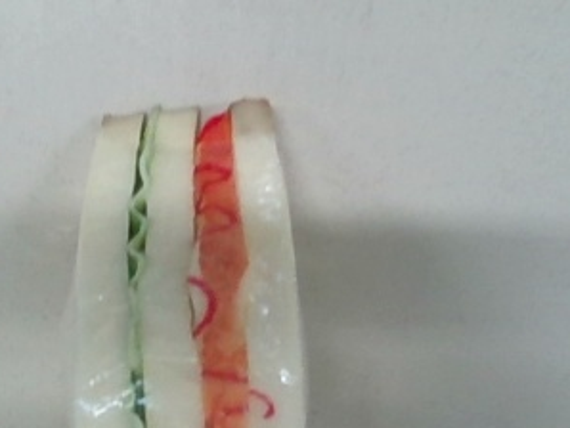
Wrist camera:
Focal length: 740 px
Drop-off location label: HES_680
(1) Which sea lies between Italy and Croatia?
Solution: The Adriatic Sea lies between Italy and Croatia.
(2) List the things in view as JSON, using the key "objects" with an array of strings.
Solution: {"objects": ["sandwich", "clear wrapping", "pale grey surface"]}
(3) Is the spot at pixel column 228, row 109 in excess of 41cm from the lens? Yes or no?
Solution: No.
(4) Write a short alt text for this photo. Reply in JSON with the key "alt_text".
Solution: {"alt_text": "A layered sandwich with green and orange-red fillings in clear wrapping, against a plain pale grey surface."}
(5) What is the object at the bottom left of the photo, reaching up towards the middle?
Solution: A wrapped sandwich
(6) Depth estimate for the spot at pixel column 366, row 176, please.
Solution: 21.5cm.
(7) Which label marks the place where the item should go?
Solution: HES_680
(8) checking depth order, the spot at pixel column 261, row 16 or the sandwich located at column 190, row 406 nearer the camera?
Solution: The sandwich located at column 190, row 406.
